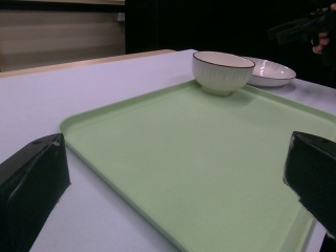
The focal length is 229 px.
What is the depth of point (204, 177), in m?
0.24
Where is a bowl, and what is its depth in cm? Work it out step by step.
Location: (222, 71)
Opposite edges: (193, 68), (249, 79)
Apparent size = √((249 − 193)² + (79 − 68)²) = 57 px
Real size ≈ 10.2 cm
Distance from the camera = focal length × real size / apparent size = 229 × 10.2 / 57 = 41.0 cm
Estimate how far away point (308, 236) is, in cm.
18.6
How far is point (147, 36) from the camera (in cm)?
132.8
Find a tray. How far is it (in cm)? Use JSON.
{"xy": [204, 158], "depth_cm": 26.5}
